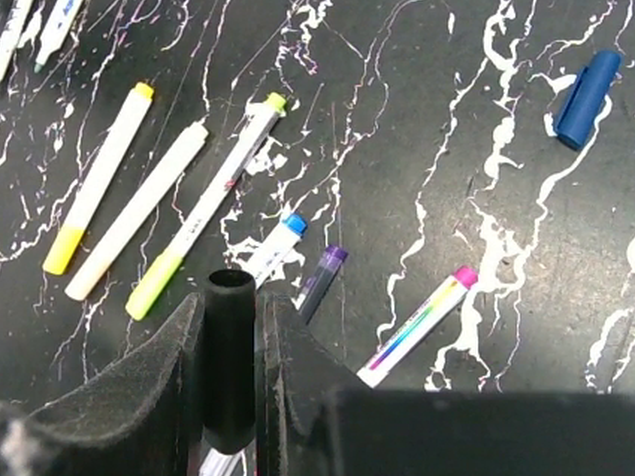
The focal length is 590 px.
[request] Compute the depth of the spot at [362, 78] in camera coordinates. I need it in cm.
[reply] It's about 29.9 cm away.
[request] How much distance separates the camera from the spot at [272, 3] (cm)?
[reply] Roughly 31.9 cm.
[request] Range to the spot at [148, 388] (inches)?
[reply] Depth: 3.3 in.
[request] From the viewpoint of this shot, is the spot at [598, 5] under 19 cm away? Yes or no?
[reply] No
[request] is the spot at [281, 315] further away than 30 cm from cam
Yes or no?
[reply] No
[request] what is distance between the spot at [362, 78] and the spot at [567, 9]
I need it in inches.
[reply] That's roughly 3.8 in.
